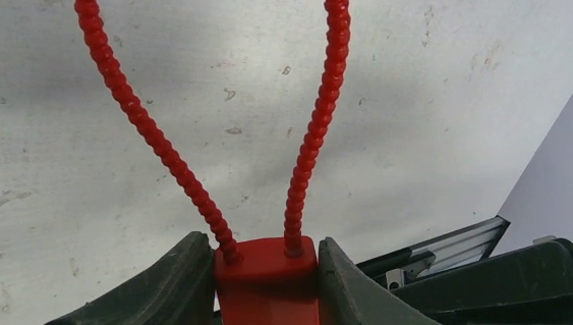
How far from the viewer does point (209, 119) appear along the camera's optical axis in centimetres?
23.7

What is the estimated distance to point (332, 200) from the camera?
0.35 meters

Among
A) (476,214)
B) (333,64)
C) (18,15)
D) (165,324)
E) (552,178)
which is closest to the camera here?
(165,324)

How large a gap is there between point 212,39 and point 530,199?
0.61m

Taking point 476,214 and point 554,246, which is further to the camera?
point 476,214

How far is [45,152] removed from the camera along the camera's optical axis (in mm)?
191

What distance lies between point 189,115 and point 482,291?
159 mm

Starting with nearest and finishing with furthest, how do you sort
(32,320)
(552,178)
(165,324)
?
(165,324), (32,320), (552,178)

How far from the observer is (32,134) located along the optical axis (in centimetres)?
18.3

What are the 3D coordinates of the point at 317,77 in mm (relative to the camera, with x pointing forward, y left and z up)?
(270, -18, 51)

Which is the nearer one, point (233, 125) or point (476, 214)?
point (233, 125)

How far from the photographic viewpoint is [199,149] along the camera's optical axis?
0.24 meters

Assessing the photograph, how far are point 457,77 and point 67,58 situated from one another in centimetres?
30.3

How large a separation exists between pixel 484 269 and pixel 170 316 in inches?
5.57

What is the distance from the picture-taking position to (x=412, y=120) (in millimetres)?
364

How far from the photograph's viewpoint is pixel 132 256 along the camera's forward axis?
253 mm

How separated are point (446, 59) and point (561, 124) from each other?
38.2 cm

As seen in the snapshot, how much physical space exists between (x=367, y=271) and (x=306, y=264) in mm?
349

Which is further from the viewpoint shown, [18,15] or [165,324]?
[18,15]

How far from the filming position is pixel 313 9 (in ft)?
0.80

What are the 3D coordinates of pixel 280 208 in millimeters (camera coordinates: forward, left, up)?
(316, 4, -33)

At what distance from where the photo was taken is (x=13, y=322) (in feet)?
0.74

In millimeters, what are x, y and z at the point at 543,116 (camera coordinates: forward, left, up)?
(546, -316, 56)
